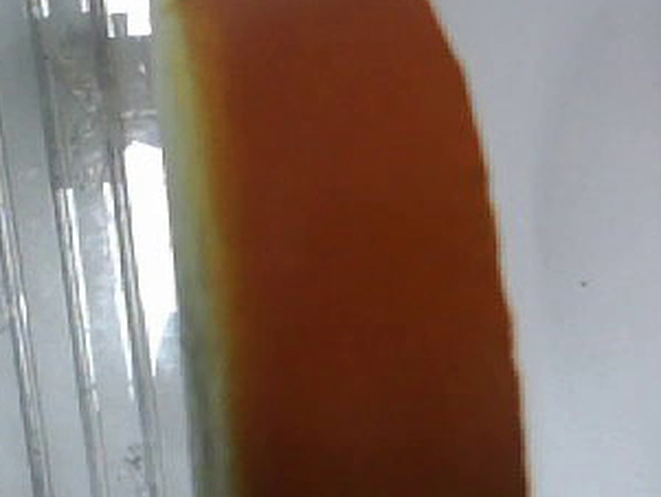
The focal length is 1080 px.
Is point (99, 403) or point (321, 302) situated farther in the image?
point (99, 403)

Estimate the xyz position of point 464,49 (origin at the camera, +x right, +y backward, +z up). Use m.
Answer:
(0.026, -0.203, 0.038)

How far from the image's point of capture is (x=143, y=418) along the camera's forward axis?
0.22 m

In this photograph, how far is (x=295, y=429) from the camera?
0.231 ft

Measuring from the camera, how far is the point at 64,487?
8.84 inches

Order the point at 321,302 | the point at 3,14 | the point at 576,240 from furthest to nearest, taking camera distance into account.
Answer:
the point at 576,240, the point at 3,14, the point at 321,302

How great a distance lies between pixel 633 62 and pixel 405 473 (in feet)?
0.50

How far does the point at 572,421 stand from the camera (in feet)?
0.75

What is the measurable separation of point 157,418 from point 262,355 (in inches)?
6.14

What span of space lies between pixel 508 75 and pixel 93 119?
0.260ft

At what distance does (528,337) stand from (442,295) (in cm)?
15.5

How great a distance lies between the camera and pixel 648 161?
212 millimetres

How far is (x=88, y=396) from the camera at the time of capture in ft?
0.72

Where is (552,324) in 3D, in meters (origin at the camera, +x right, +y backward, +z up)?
(0.045, -0.222, -0.015)

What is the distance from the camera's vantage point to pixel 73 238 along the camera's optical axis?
0.685 feet

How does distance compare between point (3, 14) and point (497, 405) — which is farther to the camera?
point (3, 14)

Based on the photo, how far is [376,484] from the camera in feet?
0.23

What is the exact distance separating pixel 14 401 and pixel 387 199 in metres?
0.16

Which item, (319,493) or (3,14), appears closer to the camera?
(319,493)

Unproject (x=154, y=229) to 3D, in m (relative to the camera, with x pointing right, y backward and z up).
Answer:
(-0.034, -0.210, 0.004)

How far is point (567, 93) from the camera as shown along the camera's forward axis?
0.679 ft

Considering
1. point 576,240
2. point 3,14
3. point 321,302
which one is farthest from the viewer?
point 576,240
